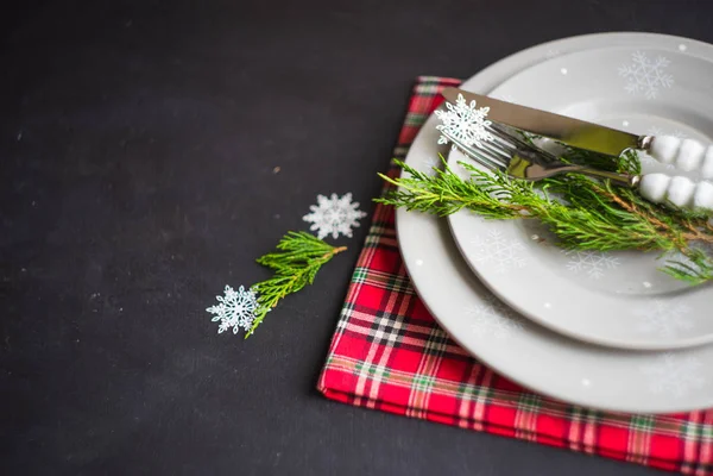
how far the green evergreen sprig at <290, 270> from the spot at pixel <555, 362>
(in centimetres)
17.0
how far the silver fork at <529, 160> from the spot at pixel <56, 62>
(in centimetres)
38.2
how far the white snowflake ornament at <334, 215> from the spot at pixel <666, 265>
(in centimetres)
20.6
For this photo, is the white snowflake ornament at <334, 215> or the spot at pixel <555, 362> closer to the camera?
spot at pixel <555, 362>
